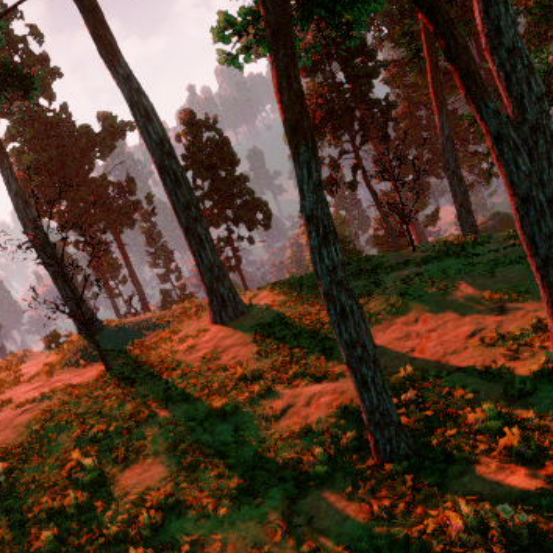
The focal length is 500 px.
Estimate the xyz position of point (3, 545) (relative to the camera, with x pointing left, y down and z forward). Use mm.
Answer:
(5978, 5924, 9890)

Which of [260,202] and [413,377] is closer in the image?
[413,377]

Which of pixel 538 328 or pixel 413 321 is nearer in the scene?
pixel 538 328

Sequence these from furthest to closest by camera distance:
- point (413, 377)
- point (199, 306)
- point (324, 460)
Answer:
point (199, 306), point (413, 377), point (324, 460)

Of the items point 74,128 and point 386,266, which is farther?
point 74,128

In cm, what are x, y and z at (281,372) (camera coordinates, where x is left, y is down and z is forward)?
(-11, 292, 1487)

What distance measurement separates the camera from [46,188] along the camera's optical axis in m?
57.4

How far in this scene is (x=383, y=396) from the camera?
31.1ft

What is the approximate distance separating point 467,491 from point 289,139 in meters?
6.59

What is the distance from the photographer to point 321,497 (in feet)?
31.2

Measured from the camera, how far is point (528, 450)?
8.77 m

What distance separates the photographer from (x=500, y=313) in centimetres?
1536

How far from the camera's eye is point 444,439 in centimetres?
999

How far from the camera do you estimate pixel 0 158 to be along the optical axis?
19658 millimetres

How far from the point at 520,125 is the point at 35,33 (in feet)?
181

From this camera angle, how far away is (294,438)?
11.2 metres

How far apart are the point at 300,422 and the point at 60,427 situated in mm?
7180

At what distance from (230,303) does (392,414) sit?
1106 cm

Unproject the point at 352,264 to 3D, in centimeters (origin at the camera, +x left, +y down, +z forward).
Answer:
(-356, -46, 2523)

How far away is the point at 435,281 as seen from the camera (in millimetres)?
18149

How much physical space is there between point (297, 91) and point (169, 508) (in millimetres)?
8365

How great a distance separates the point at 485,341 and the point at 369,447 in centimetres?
530

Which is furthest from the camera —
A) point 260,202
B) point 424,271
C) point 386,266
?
point 260,202
